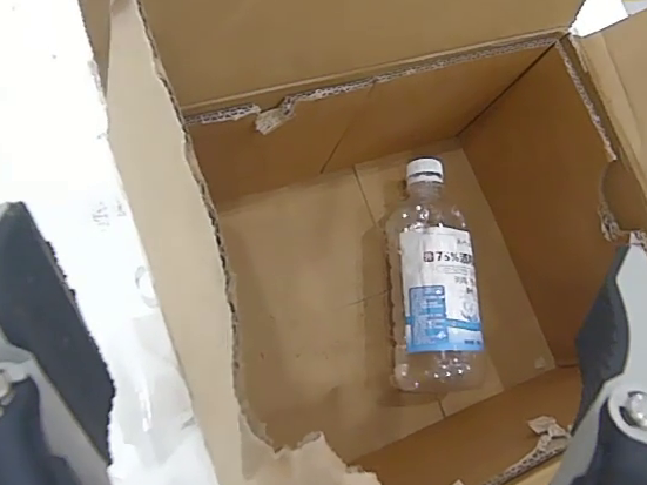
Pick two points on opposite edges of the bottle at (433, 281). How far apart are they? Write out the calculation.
True size ≈ 18.2 cm
Edges: (428, 157), (439, 393)
Size in the image = √((439 − 428)² + (393 − 157)²) = 236 px
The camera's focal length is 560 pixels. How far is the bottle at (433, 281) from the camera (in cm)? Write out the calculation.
Depth = focal length × true size ÷ size in the image = 560 × 18.2 ÷ 236 = 43.2 cm
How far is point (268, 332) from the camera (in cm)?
43.1
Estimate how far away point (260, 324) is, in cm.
43.0
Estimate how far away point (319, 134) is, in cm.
38.6
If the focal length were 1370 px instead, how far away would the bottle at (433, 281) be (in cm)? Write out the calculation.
Depth = focal length × true size ÷ size in the image = 1370 × 18.2 ÷ 236 = 105.7 cm
